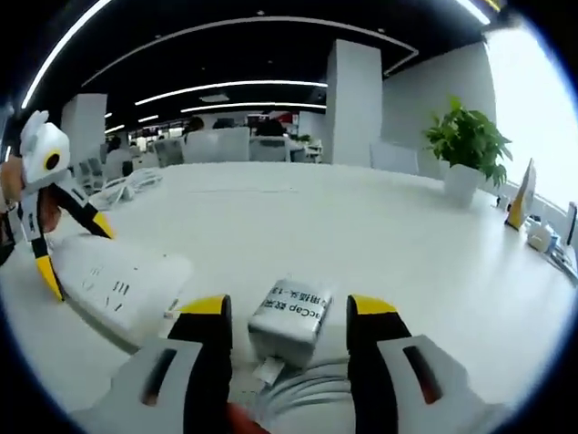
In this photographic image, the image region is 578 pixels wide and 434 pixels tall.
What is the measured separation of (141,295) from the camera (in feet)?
0.387

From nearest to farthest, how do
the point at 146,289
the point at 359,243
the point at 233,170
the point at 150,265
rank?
the point at 146,289 → the point at 150,265 → the point at 359,243 → the point at 233,170

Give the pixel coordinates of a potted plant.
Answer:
(467, 148)

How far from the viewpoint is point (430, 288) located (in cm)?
13.9

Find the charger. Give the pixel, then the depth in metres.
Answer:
[289, 315], 0.087 metres

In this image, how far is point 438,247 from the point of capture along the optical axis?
0.209 metres

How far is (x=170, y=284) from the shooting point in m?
0.139

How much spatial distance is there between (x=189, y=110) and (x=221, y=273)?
5.517 m

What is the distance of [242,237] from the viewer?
0.228 m

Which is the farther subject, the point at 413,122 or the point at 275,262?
the point at 413,122

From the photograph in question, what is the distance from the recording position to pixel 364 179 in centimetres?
64.8

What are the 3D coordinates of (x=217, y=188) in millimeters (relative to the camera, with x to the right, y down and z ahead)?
(-173, -69, 439)

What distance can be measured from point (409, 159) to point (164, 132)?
216.32 inches

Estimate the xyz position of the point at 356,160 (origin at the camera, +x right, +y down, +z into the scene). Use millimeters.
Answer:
(965, -814, 2556)

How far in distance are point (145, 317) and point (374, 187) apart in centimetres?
58.1

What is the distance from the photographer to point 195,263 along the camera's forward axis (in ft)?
0.563

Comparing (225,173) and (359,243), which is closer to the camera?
(359,243)

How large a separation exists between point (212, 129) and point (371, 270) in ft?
4.066

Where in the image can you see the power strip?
(116,284)

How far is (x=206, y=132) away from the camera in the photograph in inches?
42.89
